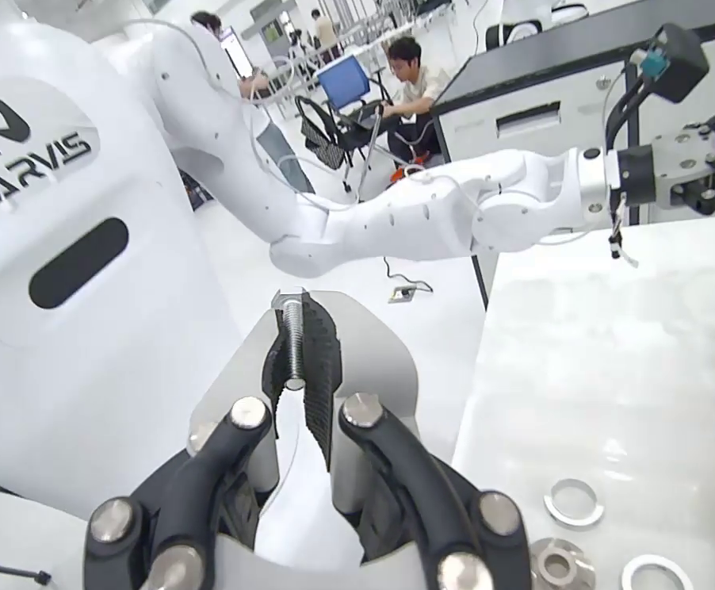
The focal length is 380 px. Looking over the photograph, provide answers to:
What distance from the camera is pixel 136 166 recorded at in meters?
0.23

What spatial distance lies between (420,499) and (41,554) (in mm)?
2317

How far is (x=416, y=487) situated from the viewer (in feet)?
0.23

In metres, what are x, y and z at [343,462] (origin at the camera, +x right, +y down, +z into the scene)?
(-0.004, 0.038, 0.085)

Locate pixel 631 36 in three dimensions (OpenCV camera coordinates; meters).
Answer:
(0.457, -0.433, 0.647)

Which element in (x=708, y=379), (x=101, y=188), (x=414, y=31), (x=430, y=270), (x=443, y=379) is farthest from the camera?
(x=414, y=31)

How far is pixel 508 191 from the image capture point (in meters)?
0.40

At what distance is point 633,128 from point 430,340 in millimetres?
997

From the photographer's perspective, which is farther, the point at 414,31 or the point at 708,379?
the point at 414,31

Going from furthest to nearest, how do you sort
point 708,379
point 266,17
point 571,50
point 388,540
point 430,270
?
point 266,17 > point 430,270 > point 571,50 > point 708,379 > point 388,540

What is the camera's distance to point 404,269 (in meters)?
2.04

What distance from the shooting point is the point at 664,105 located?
68.7 cm

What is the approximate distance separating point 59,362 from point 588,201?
1.461ft

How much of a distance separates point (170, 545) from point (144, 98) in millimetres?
384

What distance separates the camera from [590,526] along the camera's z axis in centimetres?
32.9

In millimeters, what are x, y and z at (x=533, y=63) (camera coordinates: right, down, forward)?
(333, -443, 750)

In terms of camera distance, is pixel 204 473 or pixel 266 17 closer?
pixel 204 473

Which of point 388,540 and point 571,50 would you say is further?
point 571,50

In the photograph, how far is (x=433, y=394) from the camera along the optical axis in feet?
4.44

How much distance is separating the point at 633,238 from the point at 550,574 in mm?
491

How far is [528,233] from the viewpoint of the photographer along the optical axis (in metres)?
0.41

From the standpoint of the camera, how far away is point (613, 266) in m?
0.56

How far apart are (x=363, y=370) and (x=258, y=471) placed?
0.04 m
